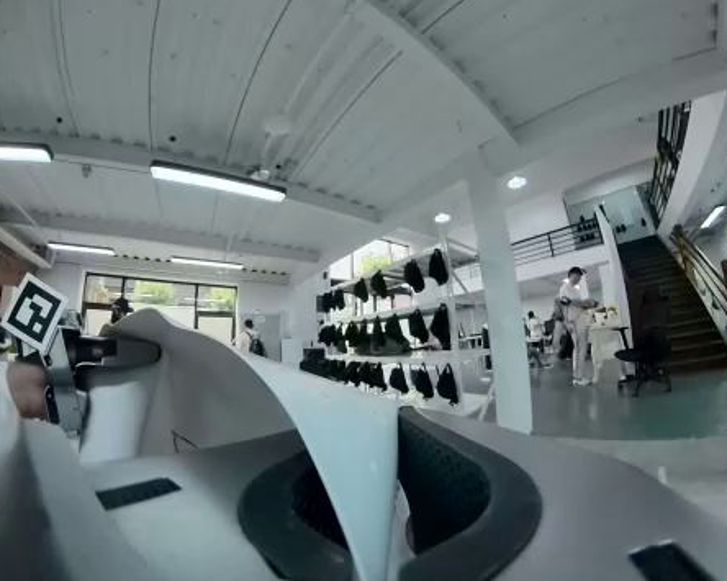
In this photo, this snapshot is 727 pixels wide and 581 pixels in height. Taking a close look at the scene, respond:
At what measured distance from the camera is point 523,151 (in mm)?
1653

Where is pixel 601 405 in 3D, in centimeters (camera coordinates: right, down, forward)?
(225.5, 115.3, 161.9)

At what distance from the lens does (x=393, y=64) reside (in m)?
1.26

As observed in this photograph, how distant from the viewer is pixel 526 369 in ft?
5.46

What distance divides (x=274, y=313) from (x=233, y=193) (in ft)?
10.89

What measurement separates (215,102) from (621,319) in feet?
15.56

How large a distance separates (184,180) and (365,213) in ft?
6.56

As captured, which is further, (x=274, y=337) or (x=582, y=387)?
(x=274, y=337)

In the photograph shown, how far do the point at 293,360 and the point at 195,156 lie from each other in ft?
14.52

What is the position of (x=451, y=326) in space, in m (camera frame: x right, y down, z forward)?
(0.587, 0.248, 1.597)

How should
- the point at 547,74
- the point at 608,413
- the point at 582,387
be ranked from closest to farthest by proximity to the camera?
1. the point at 547,74
2. the point at 608,413
3. the point at 582,387

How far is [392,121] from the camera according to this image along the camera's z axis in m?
1.77

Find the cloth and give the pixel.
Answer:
[288,427]

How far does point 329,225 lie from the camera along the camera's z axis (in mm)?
3624

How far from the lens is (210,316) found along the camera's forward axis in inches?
200.05

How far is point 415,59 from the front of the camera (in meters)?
1.21

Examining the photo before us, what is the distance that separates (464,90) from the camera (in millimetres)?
1258

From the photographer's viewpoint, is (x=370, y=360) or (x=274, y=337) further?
(x=274, y=337)
